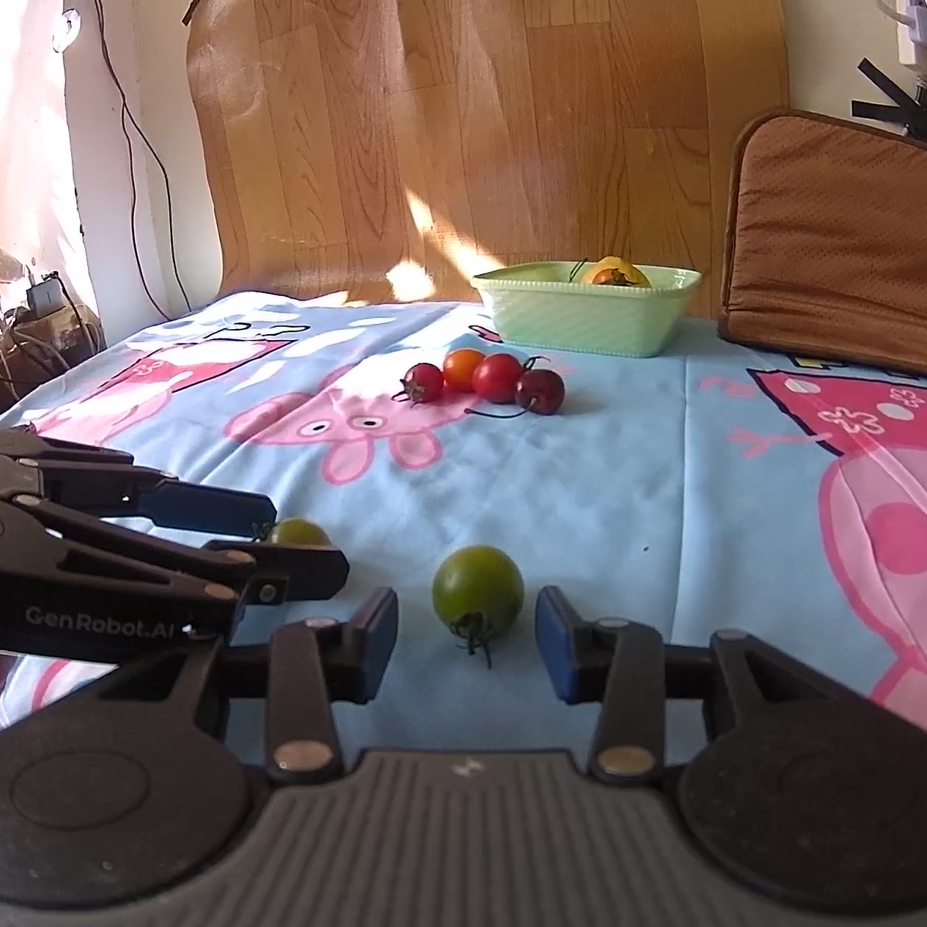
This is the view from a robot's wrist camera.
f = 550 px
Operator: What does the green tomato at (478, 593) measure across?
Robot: 2.6 cm
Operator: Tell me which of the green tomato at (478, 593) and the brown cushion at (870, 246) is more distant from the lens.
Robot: The brown cushion
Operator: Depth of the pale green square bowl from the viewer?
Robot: 38.8 cm
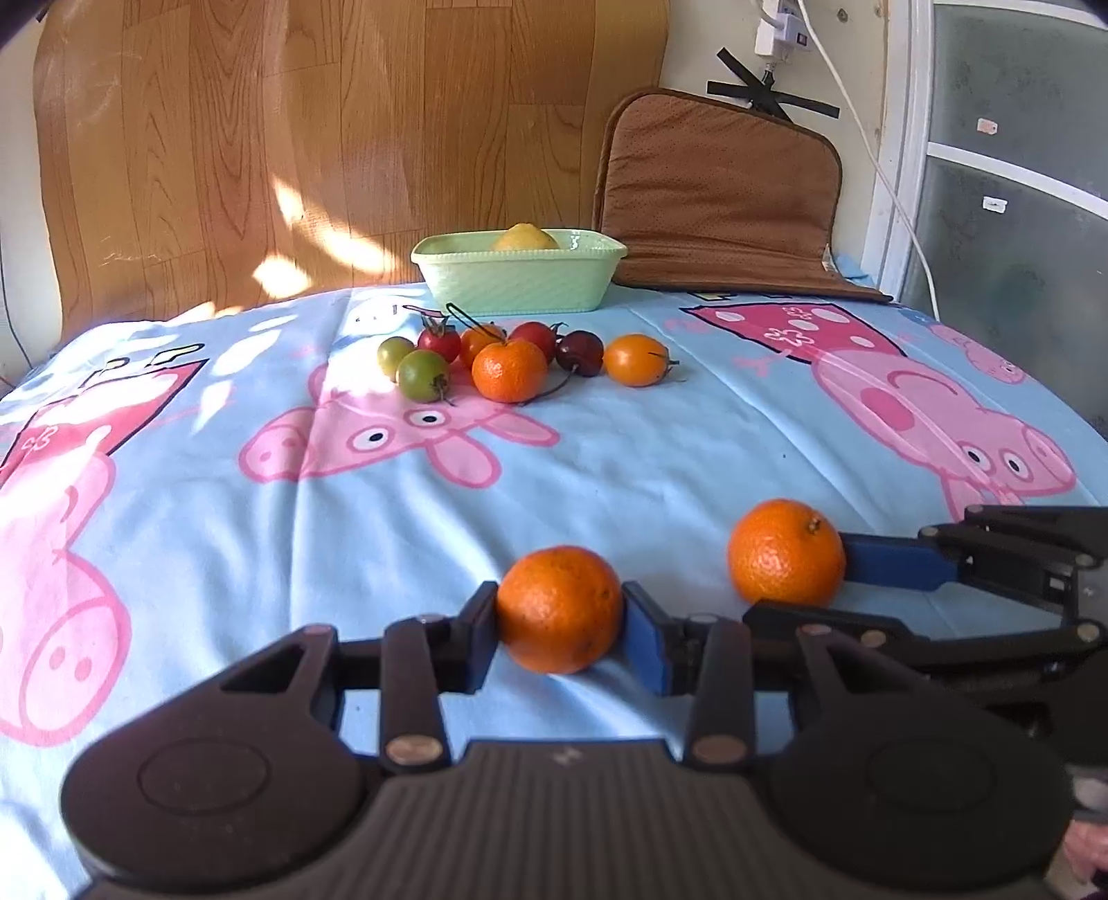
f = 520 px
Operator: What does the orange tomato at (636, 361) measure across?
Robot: 3.4 cm
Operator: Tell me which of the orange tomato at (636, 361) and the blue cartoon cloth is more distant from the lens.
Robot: The orange tomato
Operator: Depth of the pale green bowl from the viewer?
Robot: 36.1 cm
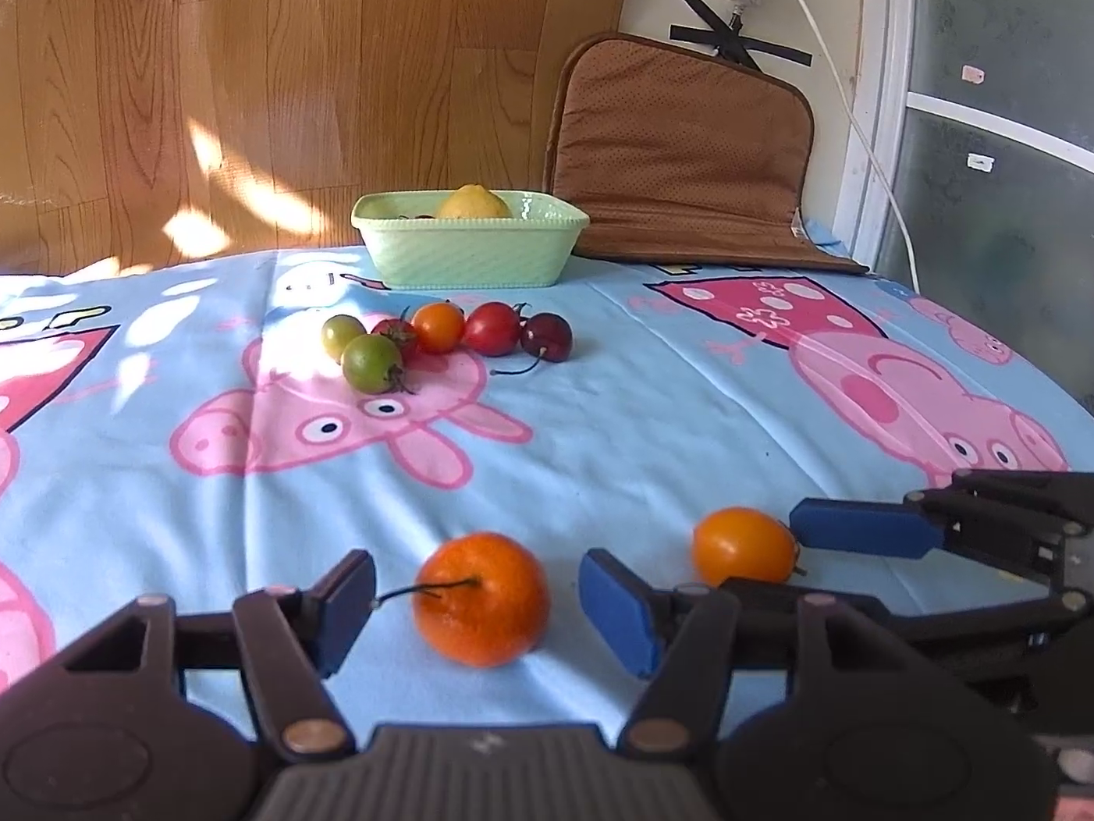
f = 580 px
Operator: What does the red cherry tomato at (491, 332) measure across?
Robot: 2.9 cm
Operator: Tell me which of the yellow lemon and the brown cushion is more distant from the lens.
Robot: The brown cushion
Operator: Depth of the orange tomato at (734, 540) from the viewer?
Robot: 17.1 cm
